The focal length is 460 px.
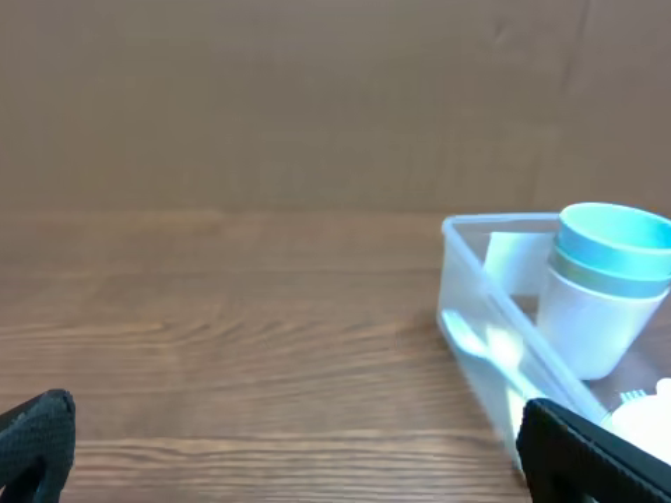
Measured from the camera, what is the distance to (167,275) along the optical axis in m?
0.456

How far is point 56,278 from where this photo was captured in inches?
17.13

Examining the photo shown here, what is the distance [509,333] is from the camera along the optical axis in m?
0.278

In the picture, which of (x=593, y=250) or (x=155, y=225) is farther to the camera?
(x=155, y=225)

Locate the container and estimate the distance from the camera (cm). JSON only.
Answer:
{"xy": [474, 329], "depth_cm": 33.5}

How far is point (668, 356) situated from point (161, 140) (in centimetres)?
55.8

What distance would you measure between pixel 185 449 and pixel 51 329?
0.182 m

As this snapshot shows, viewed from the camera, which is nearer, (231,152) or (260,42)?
(260,42)

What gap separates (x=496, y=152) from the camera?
61.8 centimetres

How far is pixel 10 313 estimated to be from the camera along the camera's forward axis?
0.381 metres

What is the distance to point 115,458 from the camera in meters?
0.270

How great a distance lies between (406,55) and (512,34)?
127 millimetres

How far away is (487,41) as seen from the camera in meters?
0.546

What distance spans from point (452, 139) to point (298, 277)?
28.6 cm

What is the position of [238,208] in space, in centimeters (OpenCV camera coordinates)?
(-13.2, -5.7, 60.7)

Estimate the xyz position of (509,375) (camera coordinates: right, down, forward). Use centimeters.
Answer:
(10.7, 7.7, 28.9)

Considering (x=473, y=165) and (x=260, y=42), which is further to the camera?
(x=473, y=165)

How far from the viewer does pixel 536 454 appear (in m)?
0.092
